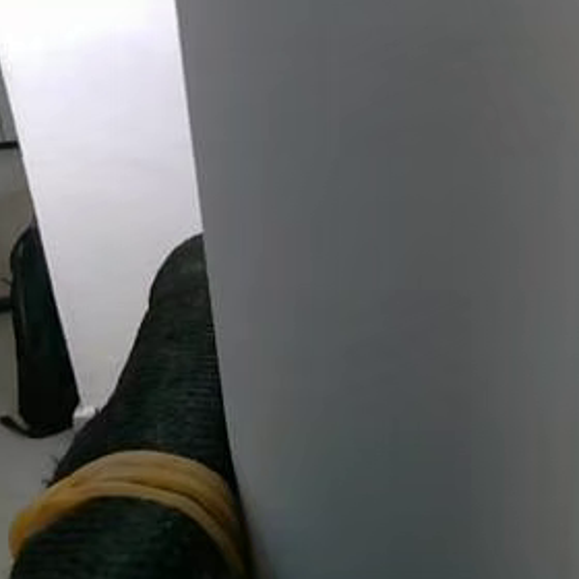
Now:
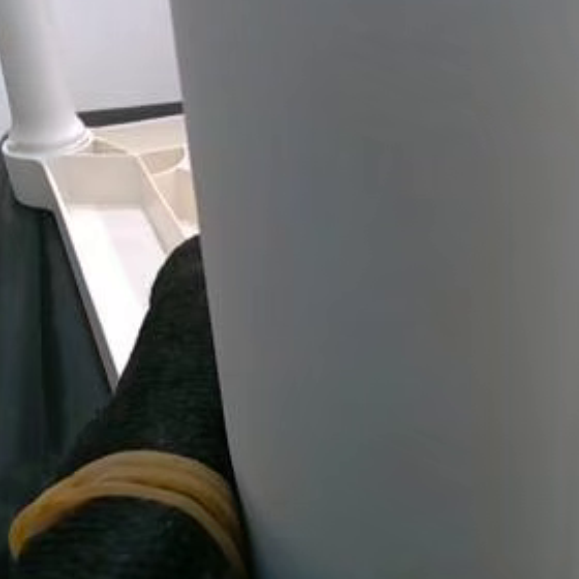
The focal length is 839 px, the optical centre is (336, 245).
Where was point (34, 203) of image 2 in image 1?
hidden
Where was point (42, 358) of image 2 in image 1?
hidden
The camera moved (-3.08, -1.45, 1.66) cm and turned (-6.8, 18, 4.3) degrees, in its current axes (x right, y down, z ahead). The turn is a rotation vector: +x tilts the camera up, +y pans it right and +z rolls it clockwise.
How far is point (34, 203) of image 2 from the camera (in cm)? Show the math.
Same point in image 1: hidden, so can't triangulate
Estimated depth ≈ 50.5 cm
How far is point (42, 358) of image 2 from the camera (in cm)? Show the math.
Same point in image 1: hidden, so can't triangulate
Estimated depth ≈ 37.8 cm
